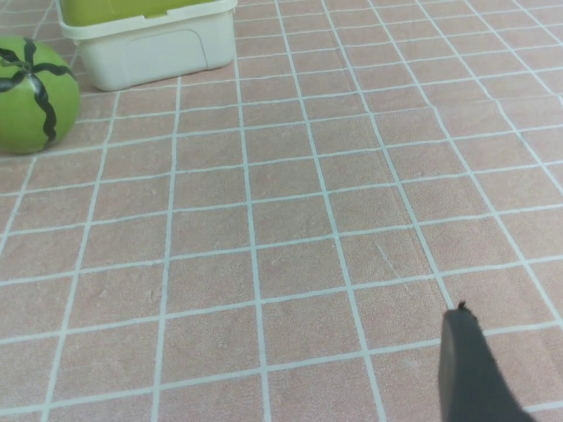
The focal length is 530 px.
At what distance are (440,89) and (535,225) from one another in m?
0.161

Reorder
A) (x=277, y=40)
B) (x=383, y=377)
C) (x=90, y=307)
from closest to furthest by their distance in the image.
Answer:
(x=383, y=377)
(x=90, y=307)
(x=277, y=40)

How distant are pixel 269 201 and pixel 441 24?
0.286 meters

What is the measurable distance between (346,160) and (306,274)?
10.6 centimetres

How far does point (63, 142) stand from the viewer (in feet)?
1.370

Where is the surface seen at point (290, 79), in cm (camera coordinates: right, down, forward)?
(0.8, -11.3, 45.9)

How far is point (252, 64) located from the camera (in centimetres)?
48.9

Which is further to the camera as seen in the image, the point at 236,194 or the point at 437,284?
the point at 236,194

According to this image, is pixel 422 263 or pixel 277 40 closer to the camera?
pixel 422 263

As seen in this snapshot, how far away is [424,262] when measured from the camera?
0.935 feet

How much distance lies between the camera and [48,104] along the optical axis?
36.8 cm

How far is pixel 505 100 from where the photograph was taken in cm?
39.4

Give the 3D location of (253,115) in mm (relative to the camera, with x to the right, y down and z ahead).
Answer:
(-22, -75, 422)

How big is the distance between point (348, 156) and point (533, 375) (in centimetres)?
18.9

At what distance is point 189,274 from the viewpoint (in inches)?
11.81

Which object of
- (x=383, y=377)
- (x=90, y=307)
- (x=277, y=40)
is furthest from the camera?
(x=277, y=40)

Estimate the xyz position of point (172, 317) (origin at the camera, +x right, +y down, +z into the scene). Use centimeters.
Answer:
(-5.6, 5.5, 27.8)

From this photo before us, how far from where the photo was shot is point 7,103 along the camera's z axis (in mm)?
356

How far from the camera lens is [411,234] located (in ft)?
0.991

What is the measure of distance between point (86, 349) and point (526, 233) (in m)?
0.241

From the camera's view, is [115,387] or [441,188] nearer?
[115,387]

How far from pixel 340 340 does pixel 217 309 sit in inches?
2.63

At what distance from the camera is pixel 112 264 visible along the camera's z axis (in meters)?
0.313
